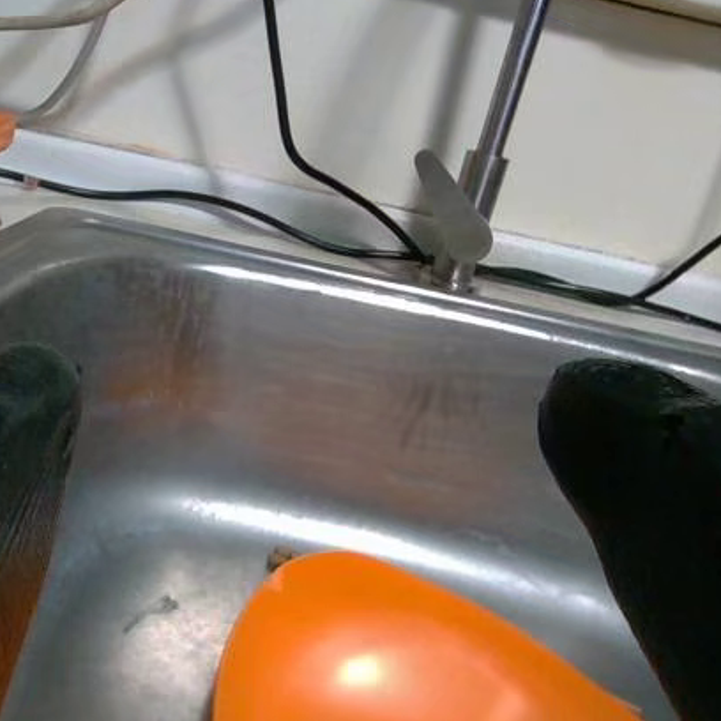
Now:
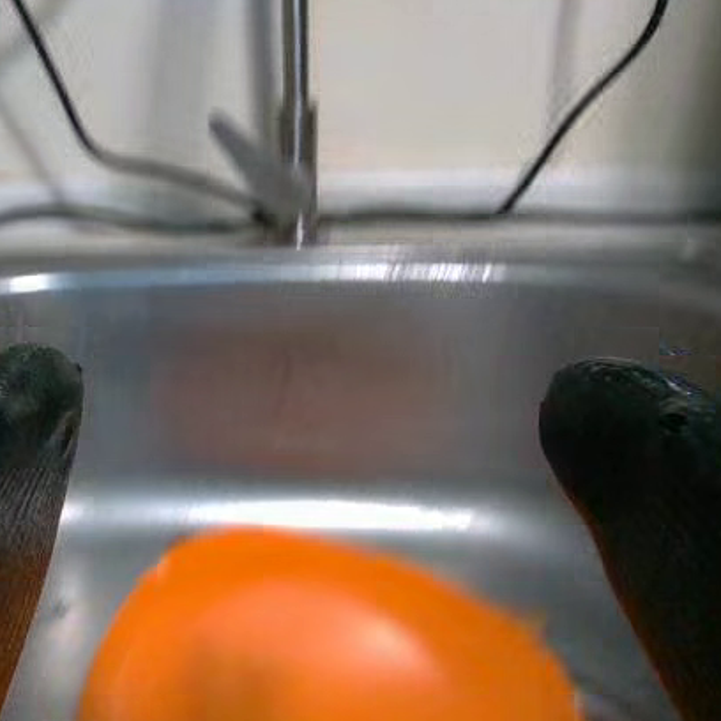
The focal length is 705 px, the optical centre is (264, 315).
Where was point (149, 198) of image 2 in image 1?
[302, 210]
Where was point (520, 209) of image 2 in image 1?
[648, 302]
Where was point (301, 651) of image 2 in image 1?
[419, 691]
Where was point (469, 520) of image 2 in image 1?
[566, 591]
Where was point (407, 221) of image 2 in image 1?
[544, 288]
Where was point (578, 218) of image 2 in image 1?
[701, 321]
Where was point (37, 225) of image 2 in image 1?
[187, 209]
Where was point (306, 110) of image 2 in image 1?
[497, 165]
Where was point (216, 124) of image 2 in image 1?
[424, 158]
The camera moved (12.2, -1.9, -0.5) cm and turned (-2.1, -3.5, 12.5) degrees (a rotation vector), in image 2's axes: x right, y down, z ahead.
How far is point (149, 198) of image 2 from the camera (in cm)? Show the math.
Same point in image 1: (302, 210)
Lens distortion: small
Without the rotation = (302, 210) rotated by (2.1, 3.5, -12.5) degrees = (319, 173)
Shift in x = 319 - 149 = 170 px
Pixels from centre = 319 - 264 = 55 px
Depth = (focal length * move right - pixels from centre * move ahead) / shift = (705 * 12.2 - 55 * (-0.5)) / 170 = (8601 - (-27.5)) / 170 = 8628.5 / 170 = 50.8 cm
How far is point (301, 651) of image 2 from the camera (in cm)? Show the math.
Same point in image 1: (419, 691)
Lens distortion: small
Without the rotation = (419, 691) rotated by (2.1, 3.5, -12.5) degrees = (537, 618)
Shift in x = 537 - 301 = 236 px
Pixels from centre = 537 - 264 = 273 px
Depth = (focal length * move right - pixels from centre * move ahead) / shift = (705 * 12.2 - 273 * (-0.5)) / 236 = (8601 - (-136.5)) / 236 = 8737.5 / 236 = 37.0 cm
